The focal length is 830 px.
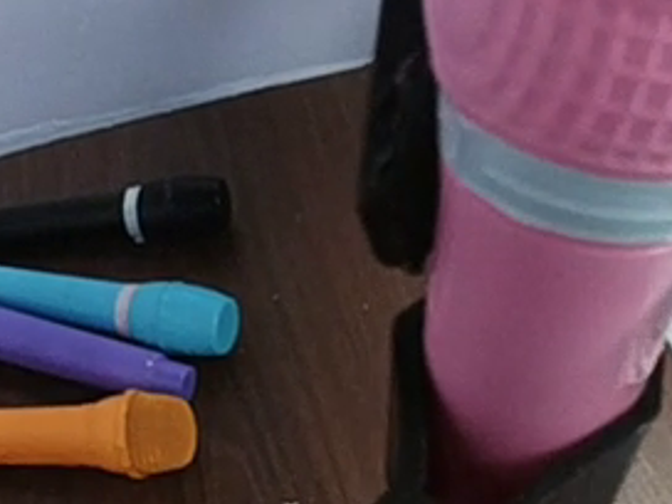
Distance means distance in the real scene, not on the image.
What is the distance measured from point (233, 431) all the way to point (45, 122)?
1.385ft

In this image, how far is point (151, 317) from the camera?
0.500 meters

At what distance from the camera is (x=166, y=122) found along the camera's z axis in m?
0.696

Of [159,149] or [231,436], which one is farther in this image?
[159,149]

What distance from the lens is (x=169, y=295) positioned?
505 millimetres

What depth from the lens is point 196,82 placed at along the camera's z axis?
775mm

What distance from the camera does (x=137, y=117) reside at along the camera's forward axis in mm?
709

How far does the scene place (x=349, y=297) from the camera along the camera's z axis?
54.3 cm

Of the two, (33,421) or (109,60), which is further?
(109,60)

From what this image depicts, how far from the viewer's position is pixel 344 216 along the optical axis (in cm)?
59.7

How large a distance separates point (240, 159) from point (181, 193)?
0.309 feet

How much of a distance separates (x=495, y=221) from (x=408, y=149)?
0.018 meters

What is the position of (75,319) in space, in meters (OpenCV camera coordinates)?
(-0.169, 0.044, 0.521)

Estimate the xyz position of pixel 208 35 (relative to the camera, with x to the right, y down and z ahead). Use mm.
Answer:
(-118, -198, 744)

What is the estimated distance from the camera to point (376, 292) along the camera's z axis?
54.3cm

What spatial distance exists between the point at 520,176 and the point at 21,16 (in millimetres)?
693

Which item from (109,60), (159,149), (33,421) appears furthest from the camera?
(109,60)

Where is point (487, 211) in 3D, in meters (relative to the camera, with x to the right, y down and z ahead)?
(0.017, -0.005, 0.092)

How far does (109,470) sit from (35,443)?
1.85 inches

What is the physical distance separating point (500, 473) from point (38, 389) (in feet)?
1.501

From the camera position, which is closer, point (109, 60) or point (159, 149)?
point (159, 149)

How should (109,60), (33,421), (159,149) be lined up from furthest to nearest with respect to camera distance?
1. (109,60)
2. (159,149)
3. (33,421)

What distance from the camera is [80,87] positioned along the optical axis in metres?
0.745
